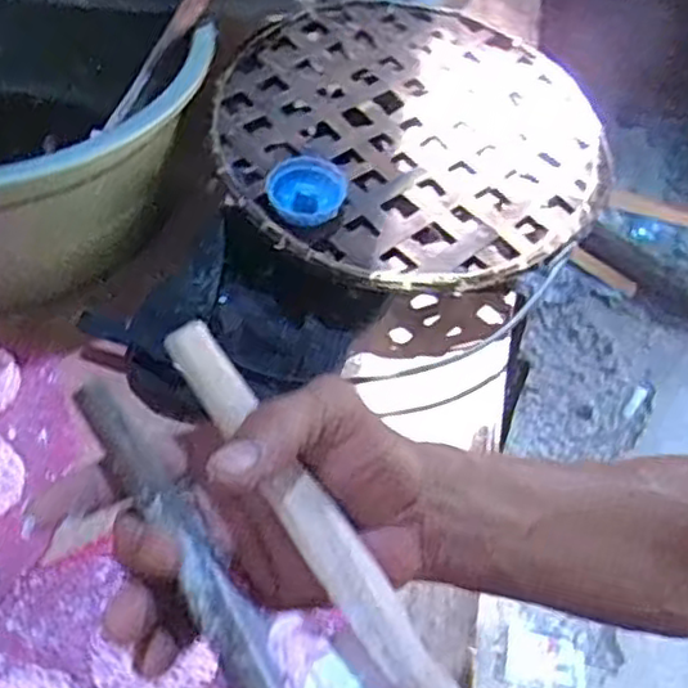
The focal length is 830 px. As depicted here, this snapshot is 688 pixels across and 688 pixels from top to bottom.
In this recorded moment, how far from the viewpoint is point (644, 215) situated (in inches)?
76.15

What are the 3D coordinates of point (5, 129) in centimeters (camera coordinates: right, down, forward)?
(-34.8, -22.1, 83.0)

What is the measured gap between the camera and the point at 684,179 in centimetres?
195.2

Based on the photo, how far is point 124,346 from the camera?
2.101ft

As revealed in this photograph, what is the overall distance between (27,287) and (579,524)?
483 millimetres

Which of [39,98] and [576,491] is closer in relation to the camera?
[576,491]

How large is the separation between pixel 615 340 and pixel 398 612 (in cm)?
152.4

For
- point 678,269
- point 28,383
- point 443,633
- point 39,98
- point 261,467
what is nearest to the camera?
point 261,467

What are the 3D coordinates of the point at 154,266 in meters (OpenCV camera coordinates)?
(-0.159, -0.065, 0.688)

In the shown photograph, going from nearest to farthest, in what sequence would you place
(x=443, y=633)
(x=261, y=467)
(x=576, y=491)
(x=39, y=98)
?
(x=261, y=467), (x=576, y=491), (x=443, y=633), (x=39, y=98)

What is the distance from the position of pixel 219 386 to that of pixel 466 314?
0.420 metres

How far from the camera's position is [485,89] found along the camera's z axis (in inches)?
29.34

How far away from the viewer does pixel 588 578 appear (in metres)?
0.379

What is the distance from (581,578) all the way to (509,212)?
35.8 cm

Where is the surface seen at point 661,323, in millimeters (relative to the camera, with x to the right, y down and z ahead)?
(640, -42, 1727)

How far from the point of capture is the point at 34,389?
61.4 cm

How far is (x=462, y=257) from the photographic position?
2.114 ft

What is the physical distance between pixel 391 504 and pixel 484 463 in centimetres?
5.8

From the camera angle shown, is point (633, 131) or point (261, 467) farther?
point (633, 131)

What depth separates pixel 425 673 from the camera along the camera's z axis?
0.953ft

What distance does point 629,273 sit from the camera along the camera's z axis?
69.68 inches

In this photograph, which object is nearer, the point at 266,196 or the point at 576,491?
the point at 576,491

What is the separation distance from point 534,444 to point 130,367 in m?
1.135
